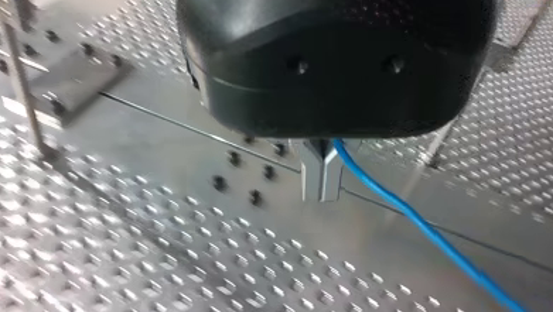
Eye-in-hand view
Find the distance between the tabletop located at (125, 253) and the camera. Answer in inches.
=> about 10.7 in
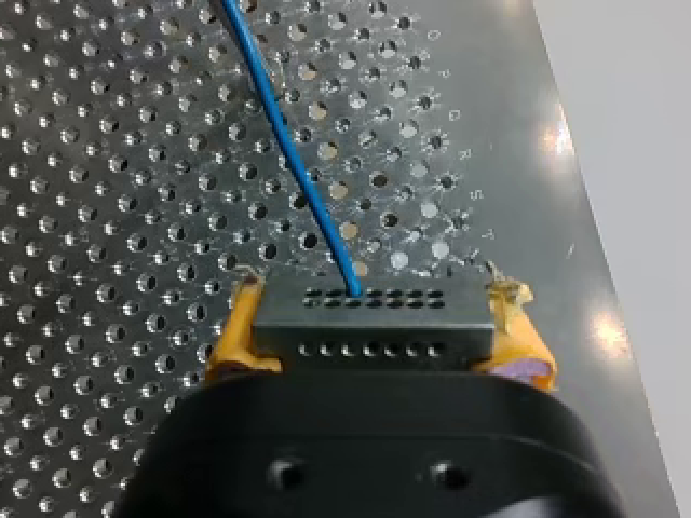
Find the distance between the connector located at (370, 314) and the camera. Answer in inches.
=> about 4.4 in
